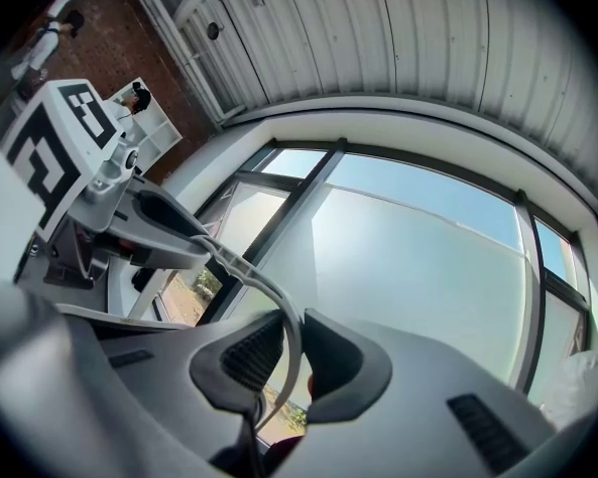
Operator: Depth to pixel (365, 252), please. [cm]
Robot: Approximately 79.1 centimetres.
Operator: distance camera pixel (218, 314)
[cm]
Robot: Its depth is about 74.1 centimetres.
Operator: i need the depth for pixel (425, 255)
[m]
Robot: 0.675 metres.
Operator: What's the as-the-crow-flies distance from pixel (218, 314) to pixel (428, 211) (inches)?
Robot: 55.2 inches
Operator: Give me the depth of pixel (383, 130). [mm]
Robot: Roughly 1003 millimetres.
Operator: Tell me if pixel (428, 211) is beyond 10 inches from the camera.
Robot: Yes
